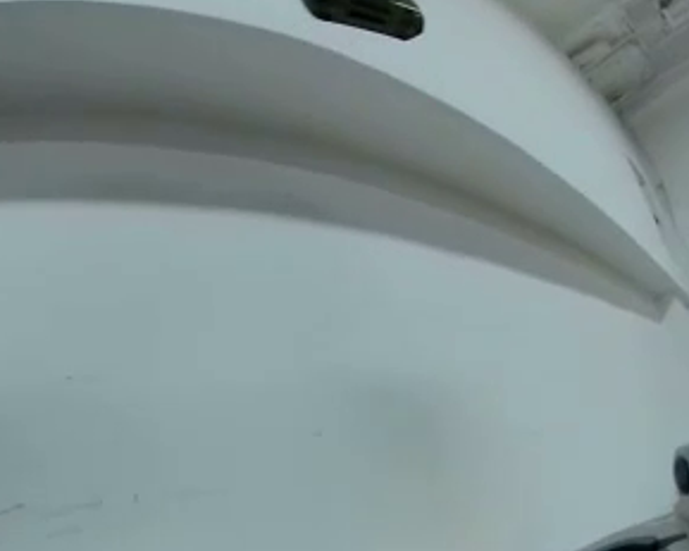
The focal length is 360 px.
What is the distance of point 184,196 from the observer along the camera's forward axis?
47.1 centimetres

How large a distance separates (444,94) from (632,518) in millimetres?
1405

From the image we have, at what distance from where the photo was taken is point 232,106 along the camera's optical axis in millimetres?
538

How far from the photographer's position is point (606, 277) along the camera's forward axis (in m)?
1.278

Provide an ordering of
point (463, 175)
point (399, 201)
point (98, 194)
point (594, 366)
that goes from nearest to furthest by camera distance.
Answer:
point (98, 194)
point (399, 201)
point (463, 175)
point (594, 366)

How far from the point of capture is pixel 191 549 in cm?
28.4

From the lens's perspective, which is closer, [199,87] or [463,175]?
[199,87]

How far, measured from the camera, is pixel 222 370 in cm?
39.7

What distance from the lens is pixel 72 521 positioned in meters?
0.240

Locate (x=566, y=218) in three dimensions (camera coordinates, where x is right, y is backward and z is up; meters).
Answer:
(0.627, -1.005, 0.195)

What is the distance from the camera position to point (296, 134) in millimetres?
621

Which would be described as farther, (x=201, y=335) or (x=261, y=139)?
(x=261, y=139)

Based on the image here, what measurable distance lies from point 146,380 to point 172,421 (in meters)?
0.054

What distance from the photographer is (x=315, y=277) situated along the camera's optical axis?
526 millimetres

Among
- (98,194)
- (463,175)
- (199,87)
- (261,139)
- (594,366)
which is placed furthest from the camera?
(594,366)

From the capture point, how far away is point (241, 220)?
50.2 cm

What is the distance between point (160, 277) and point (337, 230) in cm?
28.0

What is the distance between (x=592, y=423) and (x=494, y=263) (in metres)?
0.551

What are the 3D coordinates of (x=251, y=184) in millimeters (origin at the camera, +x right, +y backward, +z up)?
(-131, -536, 135)

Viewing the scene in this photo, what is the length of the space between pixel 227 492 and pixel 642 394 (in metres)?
1.597

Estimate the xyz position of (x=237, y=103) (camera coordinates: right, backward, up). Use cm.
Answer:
(-15.1, -53.7, 26.1)

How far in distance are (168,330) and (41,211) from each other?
217 millimetres

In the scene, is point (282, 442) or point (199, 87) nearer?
point (282, 442)
